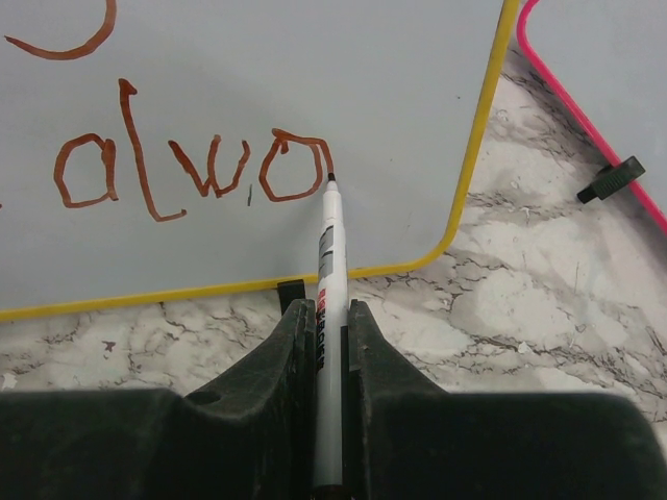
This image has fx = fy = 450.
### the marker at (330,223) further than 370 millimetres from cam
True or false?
false

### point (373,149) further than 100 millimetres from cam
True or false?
true

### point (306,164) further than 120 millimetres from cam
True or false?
true

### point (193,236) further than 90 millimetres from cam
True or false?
true

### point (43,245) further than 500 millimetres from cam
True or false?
false

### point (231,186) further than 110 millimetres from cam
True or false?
true

